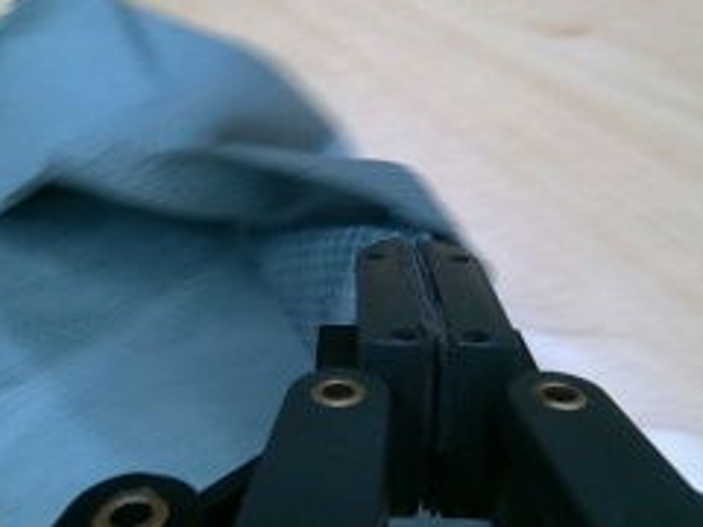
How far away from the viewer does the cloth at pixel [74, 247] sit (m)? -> It's about 0.179 m away.
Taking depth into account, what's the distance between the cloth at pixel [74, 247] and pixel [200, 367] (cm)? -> I get 5.2 cm.
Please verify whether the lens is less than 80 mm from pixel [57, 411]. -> No.
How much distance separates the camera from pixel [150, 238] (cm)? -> About 18.1 cm from the camera.
